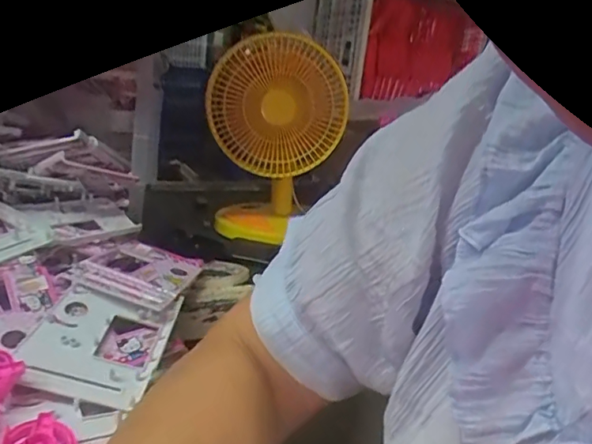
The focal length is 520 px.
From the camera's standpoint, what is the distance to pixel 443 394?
247 mm

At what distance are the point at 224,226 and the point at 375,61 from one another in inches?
57.57

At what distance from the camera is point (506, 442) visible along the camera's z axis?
21.0 centimetres

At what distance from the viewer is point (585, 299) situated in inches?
7.47

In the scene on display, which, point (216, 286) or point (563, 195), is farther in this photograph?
point (216, 286)

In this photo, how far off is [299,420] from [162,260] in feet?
1.13

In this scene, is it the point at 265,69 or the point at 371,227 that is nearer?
the point at 371,227

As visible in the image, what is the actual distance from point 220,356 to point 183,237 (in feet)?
1.72

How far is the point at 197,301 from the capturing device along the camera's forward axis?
61.4 cm

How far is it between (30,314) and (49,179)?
9.60 inches

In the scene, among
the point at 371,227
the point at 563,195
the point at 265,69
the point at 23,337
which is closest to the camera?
the point at 563,195

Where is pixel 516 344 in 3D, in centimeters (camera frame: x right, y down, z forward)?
(9.2, 5.1, 21.6)

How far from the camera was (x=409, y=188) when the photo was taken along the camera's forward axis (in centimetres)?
26.8

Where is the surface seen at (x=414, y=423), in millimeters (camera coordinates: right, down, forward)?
(59, 101, 259)

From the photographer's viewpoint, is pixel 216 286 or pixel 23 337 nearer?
pixel 23 337

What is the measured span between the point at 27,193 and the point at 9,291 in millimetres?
212

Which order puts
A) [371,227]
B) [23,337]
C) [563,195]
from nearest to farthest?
[563,195] → [371,227] → [23,337]

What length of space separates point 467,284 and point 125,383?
33.9 cm

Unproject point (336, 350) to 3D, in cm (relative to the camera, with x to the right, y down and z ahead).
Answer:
(2.1, 6.7, 27.2)

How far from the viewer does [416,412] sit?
0.26 meters

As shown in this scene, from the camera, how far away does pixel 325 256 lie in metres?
0.28

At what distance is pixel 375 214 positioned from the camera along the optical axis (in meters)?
0.28

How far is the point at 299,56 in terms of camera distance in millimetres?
791
